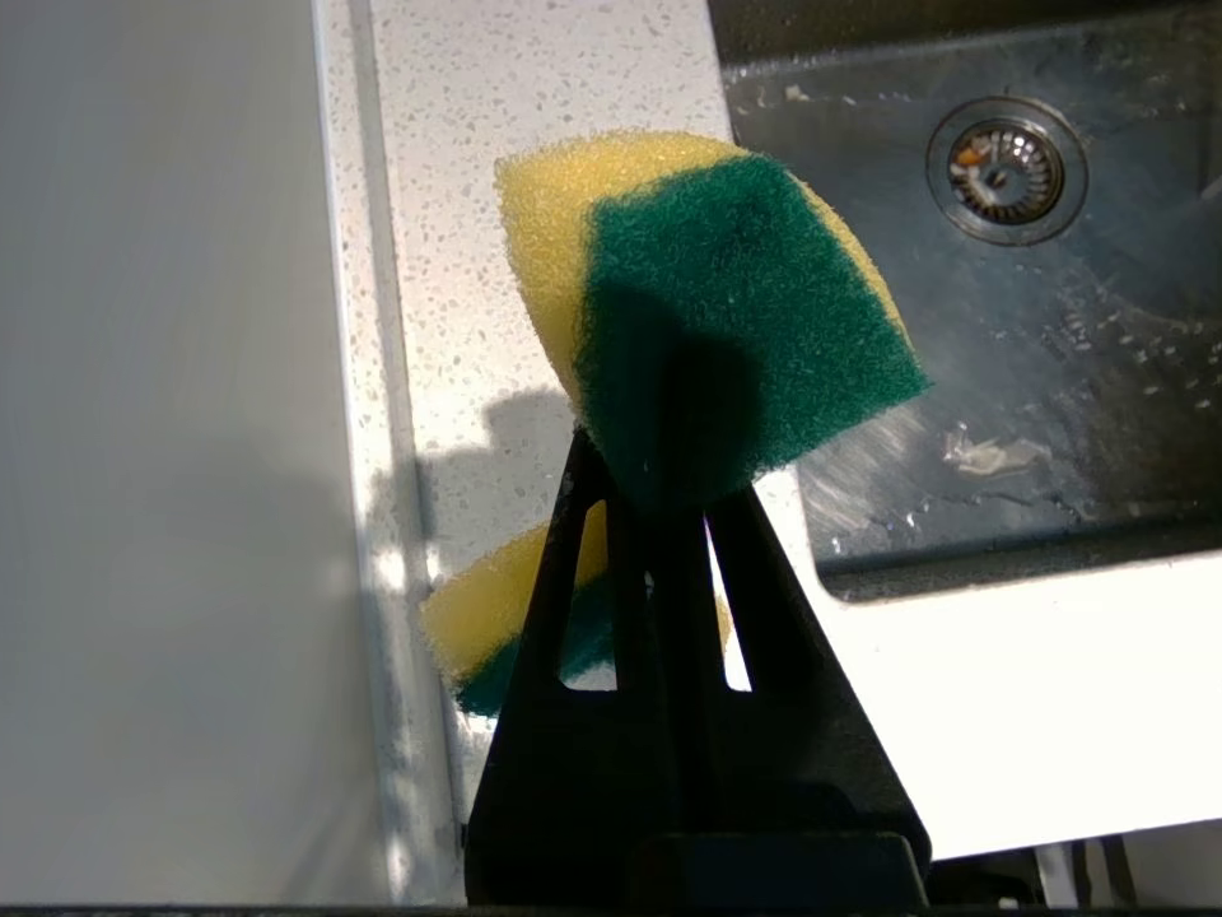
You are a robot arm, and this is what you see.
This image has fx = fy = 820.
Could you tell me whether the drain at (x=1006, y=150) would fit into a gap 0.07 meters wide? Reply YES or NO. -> NO.
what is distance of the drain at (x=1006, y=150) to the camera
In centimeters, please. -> 61.8 centimeters.
